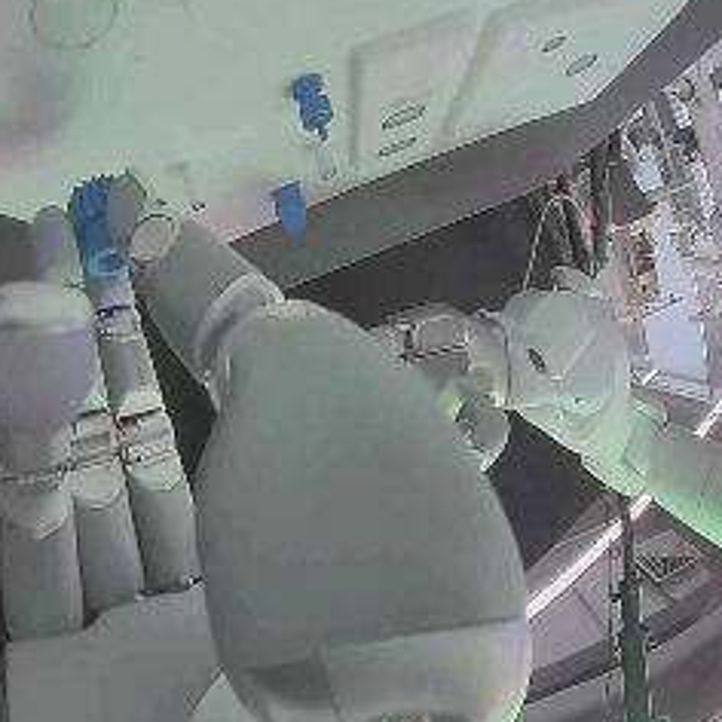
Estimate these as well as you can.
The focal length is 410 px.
Q1. How much deeper does pixel (87, 142) sit in the image than pixel (38, 32)? (in inches)
A1. 2.1in.

